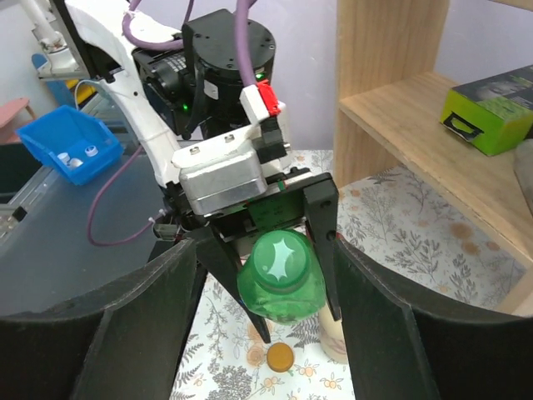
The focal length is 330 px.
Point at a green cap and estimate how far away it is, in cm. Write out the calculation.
Pixel: (280, 254)
Endpoints: (248, 260), (310, 260)
Apparent span = 310 - 248 = 62 px
Real span: about 3.0 cm
Depth = focal length * real span / apparent span = 330 * 3.0 / 62 = 16.0 cm
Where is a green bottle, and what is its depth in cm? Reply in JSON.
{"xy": [280, 281], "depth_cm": 15.5}
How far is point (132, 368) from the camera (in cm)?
7.9
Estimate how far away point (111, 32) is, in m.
0.34
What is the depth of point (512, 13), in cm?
59.2
